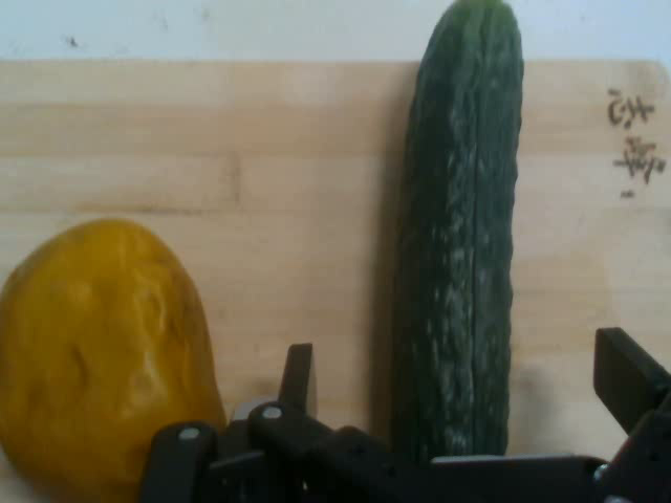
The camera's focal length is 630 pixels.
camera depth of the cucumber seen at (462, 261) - 19.8 centimeters
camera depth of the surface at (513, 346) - 22.8 centimeters
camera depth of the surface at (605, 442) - 21.7 centimeters
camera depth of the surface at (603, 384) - 17.2 centimeters
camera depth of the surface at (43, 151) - 25.5 centimeters
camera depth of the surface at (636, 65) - 27.4 centimeters
